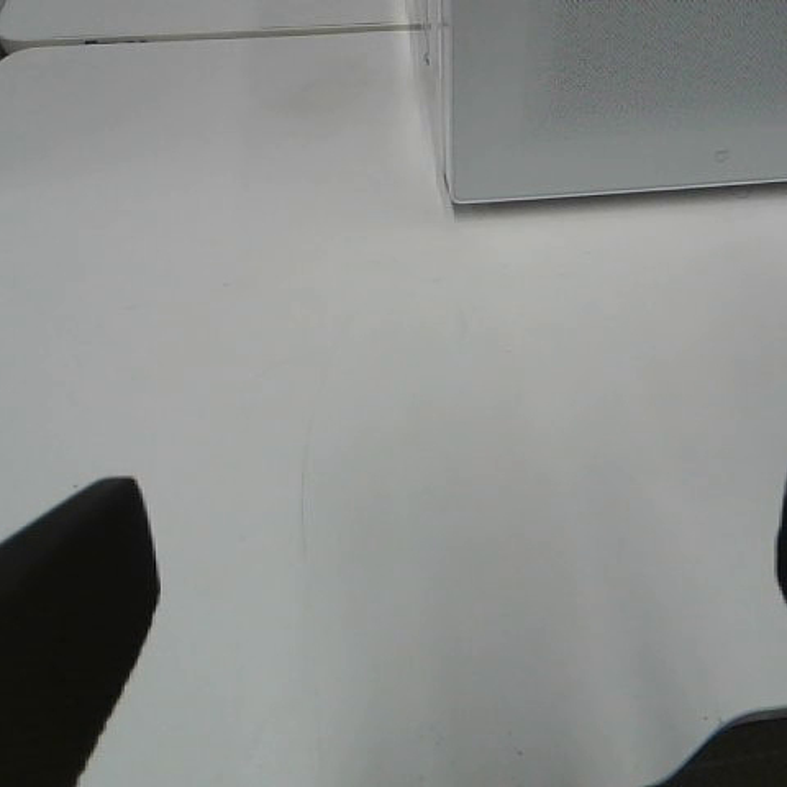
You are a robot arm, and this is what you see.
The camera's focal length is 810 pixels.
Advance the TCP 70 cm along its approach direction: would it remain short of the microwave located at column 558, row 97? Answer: No.
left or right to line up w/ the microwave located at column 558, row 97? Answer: Right.
